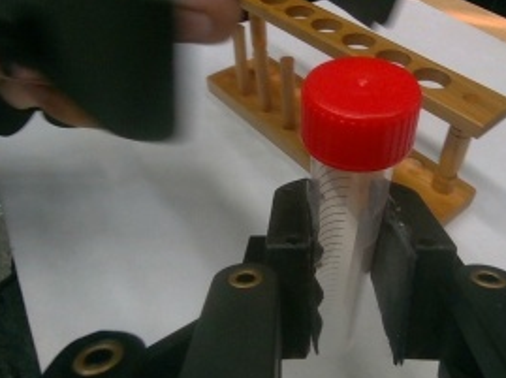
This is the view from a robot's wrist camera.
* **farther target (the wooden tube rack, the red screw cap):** The wooden tube rack.
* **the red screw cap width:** 0.6 inches.
